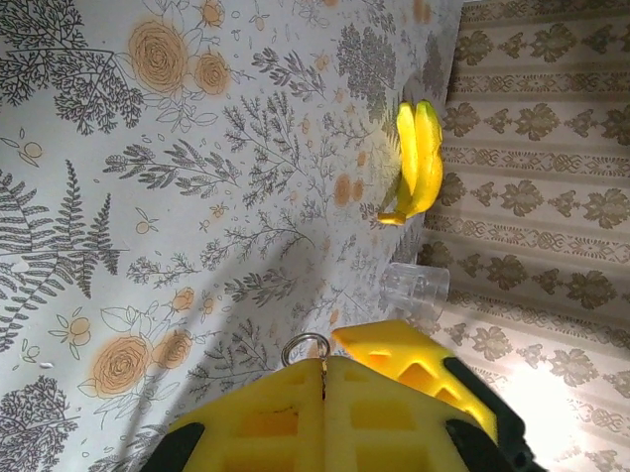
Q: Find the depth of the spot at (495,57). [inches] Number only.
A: 29.2
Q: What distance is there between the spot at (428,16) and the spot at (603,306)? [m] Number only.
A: 0.557
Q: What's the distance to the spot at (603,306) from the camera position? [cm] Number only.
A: 64.3
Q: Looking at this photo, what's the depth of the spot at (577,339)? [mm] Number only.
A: 660
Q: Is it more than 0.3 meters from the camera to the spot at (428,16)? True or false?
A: true
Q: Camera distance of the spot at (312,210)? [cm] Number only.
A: 40.6
